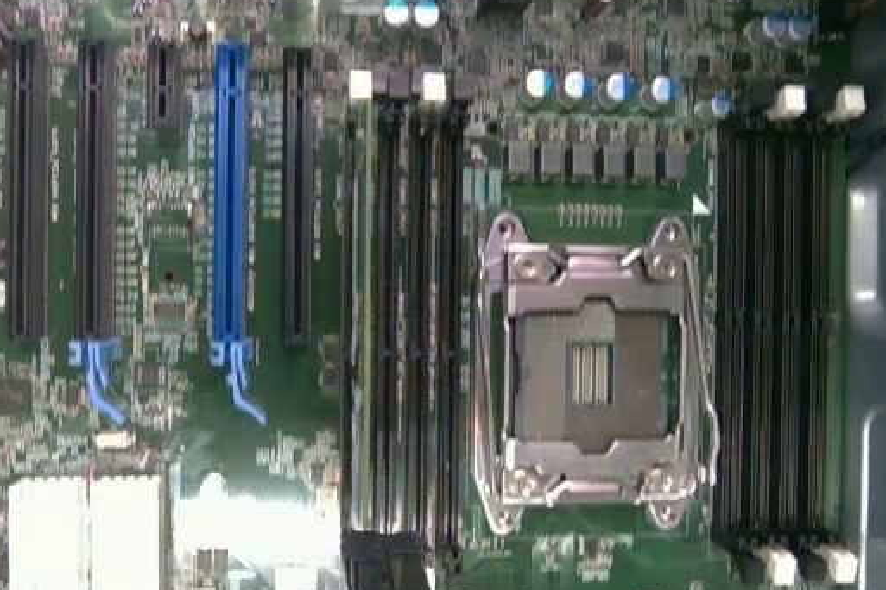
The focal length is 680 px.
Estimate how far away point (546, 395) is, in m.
0.220
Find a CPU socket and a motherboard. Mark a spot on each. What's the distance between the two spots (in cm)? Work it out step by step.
CPU socket: pixel (591, 404), depth ≈ 22.1 cm
Motherboard: pixel (418, 214), depth ≈ 21.8 cm
Gap across the image ≈ 8.4 cm
Depth gap = 22.1 − 21.8 = 0.3 cm
Total distance = √(gap across the image² + depth gap²) = √(8.4² + 0.3²) = 8.4 cm
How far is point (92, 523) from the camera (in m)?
0.204
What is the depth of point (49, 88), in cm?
21.0
